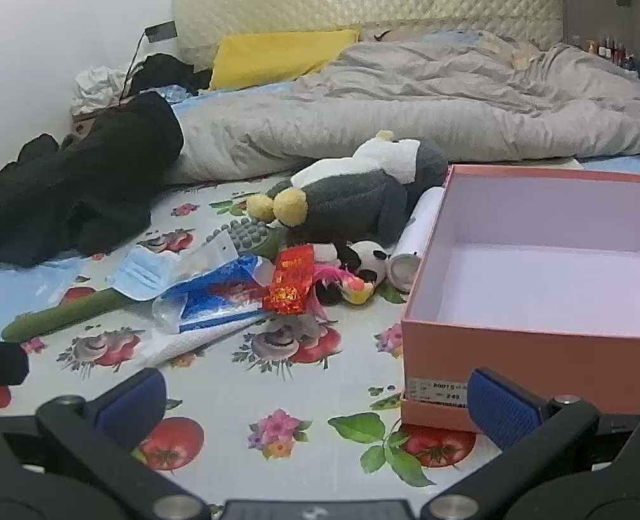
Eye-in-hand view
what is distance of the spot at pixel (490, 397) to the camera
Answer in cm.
12.0 centimeters, roughly.
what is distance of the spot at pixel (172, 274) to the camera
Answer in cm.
61.5 centimeters, roughly.
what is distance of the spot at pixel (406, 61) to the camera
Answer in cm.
120.7 centimeters, roughly.
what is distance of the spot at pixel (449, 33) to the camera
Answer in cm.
127.2 centimeters, roughly.
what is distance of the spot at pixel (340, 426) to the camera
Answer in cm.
41.4 centimeters, roughly.
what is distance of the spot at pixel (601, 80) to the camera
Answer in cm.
105.8 centimeters, roughly.
